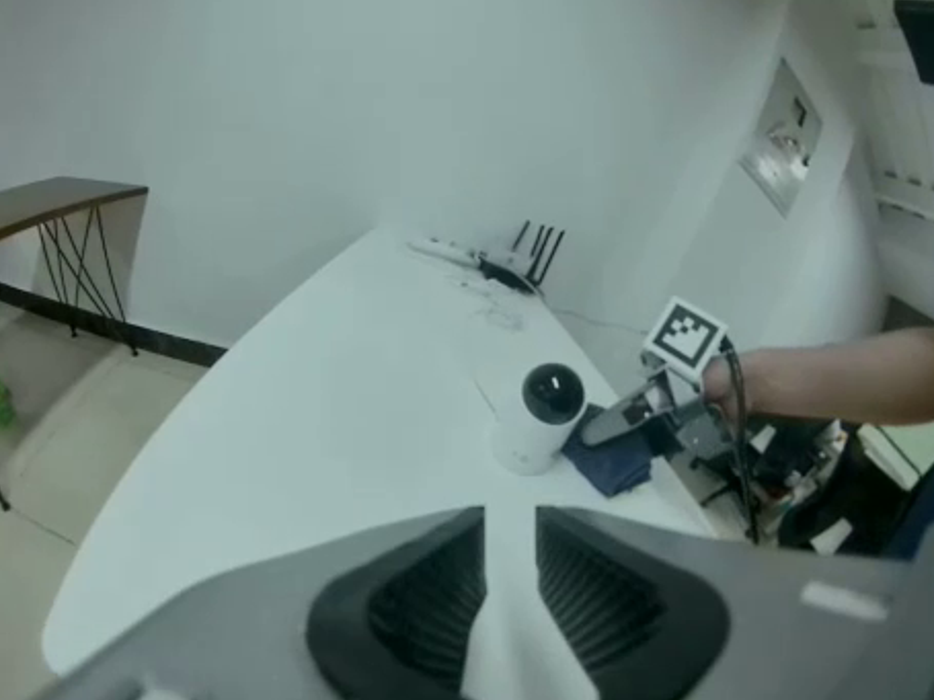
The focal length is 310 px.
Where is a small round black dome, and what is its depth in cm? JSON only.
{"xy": [551, 393], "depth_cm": 26.2}
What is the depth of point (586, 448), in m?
0.33
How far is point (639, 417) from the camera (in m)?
0.30
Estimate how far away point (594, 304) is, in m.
1.29
